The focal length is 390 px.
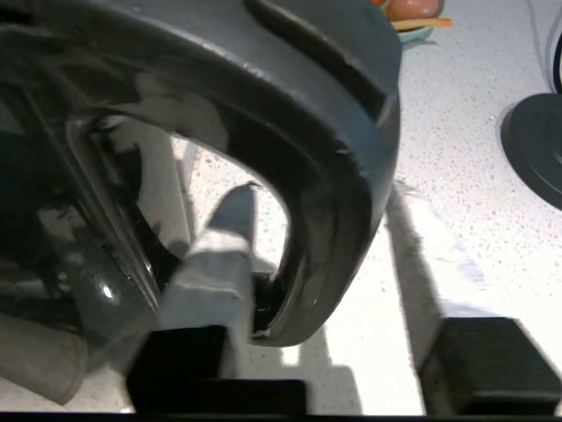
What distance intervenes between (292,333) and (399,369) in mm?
161

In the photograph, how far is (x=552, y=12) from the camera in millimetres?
510

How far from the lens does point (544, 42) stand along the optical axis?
18.65 inches

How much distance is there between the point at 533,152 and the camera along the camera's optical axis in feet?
1.170

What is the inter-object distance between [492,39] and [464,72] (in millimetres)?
84

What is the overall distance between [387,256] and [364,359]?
78 mm

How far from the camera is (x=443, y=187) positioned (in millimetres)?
337

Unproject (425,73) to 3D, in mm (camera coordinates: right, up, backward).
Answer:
(155, 147, -413)

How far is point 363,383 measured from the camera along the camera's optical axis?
0.246 m

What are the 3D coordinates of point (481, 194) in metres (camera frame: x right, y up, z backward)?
(0.179, 0.015, -0.341)

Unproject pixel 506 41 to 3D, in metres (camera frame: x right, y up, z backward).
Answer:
(0.276, 0.208, -0.467)

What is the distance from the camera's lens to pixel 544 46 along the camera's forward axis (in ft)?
1.545

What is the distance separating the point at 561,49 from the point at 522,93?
0.086 m

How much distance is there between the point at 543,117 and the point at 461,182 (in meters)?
0.125

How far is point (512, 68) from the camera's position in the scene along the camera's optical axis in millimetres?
440

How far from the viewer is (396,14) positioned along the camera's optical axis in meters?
0.422

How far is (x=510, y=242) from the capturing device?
31.9cm
